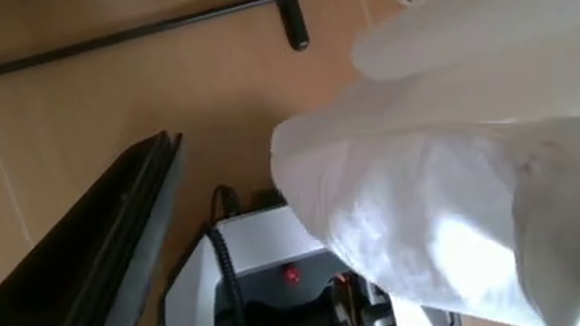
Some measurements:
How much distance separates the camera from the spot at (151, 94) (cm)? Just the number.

115.9

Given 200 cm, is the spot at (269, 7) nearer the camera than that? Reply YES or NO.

YES

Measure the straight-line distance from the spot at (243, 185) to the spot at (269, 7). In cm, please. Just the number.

40.2

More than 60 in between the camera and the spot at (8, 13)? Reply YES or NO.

NO

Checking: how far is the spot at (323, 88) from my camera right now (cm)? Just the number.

121.3

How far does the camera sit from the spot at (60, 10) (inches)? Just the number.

44.3

